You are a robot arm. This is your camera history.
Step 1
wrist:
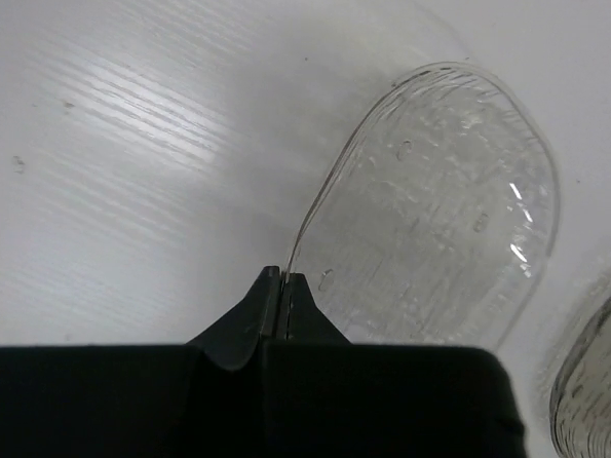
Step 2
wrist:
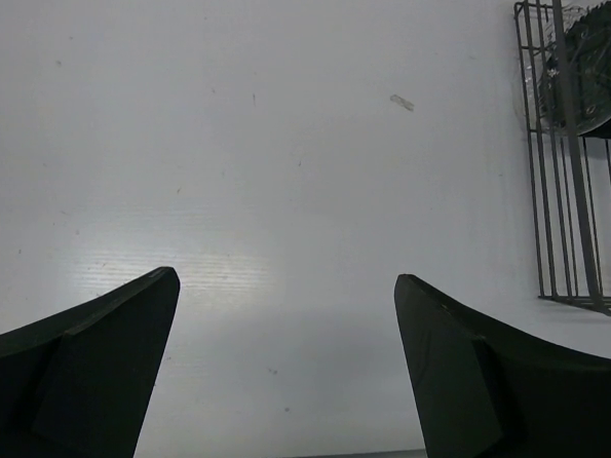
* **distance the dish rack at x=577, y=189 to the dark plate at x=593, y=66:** 6.6 inches.
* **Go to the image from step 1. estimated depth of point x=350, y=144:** 7.4 inches.
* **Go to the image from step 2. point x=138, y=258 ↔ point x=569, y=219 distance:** 19.1 inches.
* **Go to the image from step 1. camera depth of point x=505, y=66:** 7.5 inches.
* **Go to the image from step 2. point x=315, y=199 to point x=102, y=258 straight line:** 9.0 inches.
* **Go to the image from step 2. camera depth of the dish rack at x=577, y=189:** 14.8 inches.
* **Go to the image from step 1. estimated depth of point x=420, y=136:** 7.5 inches.
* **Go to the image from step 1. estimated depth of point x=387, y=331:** 8.4 inches.
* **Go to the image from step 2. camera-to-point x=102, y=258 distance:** 15.8 inches.
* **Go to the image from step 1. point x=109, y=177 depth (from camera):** 7.0 inches.
